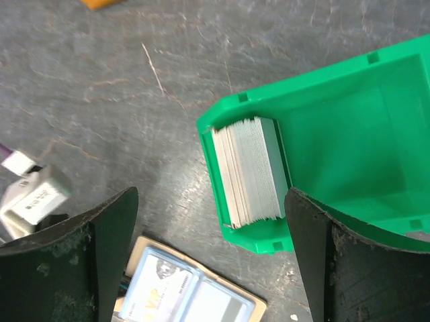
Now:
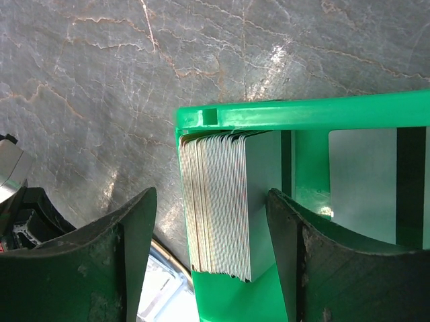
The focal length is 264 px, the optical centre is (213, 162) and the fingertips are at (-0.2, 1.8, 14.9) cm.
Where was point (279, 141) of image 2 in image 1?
[274, 128]
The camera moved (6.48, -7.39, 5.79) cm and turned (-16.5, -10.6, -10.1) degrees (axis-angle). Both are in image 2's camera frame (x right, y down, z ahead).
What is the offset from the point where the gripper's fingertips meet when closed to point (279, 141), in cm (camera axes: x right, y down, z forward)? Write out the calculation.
Match in image 1: (274, 128)
Lens distortion: small
Corrected for the turn = (274, 128) rotated by (16.5, 10.6, 10.1) degrees = (349, 58)
Parallax in y = 58 − 141 = -83 px
Pixels from centre = 58 − 162 = -104 px
Depth = (focal length × move down − pixels from centre × move ahead) ÷ parallax = (264 × (-7.39) − (-104) × 5.79) ÷ (-83) = (-1950.96 − (-602.16)) ÷ (-83) = -1348.8 ÷ (-83) = 16.3 cm
Right of the camera = (x − centre x) × depth ÷ focal length = (279 − 213) × 16.3 ÷ 264 = 4.1 cm
Down from the camera = (y − centre y) × depth ÷ focal length = (141 − 162) × 16.3 ÷ 264 = -1.3 cm
Offset = (right, down, depth) − fingertips = (4.1, -1.3, 16.3) − (-0.2, 1.8, 14.9) = (4.3, -3.1, 1.4) cm
Is that point where the fingertips would close? no
